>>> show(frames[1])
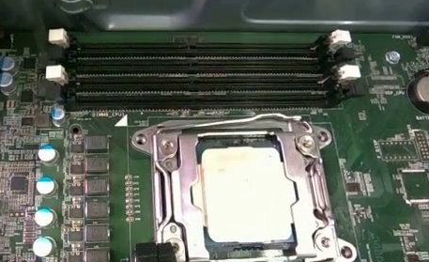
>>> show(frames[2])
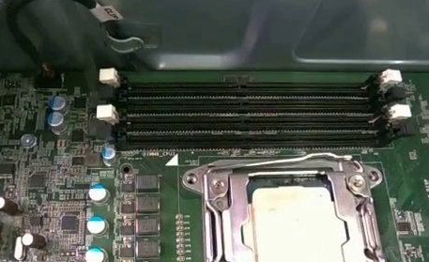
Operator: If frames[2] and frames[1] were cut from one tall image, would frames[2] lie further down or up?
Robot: Up.
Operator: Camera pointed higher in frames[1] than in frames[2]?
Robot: No.
